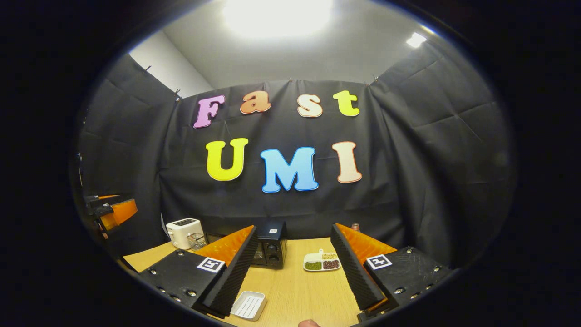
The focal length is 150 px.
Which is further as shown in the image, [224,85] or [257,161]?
[224,85]

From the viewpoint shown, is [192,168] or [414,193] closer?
[414,193]

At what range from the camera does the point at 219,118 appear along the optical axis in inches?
37.41

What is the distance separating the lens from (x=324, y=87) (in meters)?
1.031

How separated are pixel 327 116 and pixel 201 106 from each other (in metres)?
1.019

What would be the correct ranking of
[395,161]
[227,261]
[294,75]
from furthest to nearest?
1. [294,75]
2. [395,161]
3. [227,261]

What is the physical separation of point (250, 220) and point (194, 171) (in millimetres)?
550

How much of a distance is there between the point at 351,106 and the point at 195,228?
4.589 ft

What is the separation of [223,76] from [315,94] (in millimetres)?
2064

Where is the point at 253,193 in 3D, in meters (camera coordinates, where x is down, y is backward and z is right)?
(0.184, -0.847, -0.236)

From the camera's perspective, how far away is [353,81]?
113.5cm

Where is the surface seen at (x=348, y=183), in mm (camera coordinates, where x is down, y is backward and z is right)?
(115, -828, 341)

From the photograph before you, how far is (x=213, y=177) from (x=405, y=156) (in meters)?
1.245

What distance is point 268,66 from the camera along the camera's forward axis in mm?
1852

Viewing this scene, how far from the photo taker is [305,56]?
64.26 inches

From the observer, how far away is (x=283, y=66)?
1863 mm

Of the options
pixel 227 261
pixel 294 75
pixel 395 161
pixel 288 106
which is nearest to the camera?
pixel 227 261

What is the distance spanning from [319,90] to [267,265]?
131.9 centimetres

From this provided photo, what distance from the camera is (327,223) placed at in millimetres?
781

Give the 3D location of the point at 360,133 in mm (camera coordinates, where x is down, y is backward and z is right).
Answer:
(-257, -903, 470)

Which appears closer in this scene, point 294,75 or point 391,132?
point 391,132

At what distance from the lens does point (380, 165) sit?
0.829 meters

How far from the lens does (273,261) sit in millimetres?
444
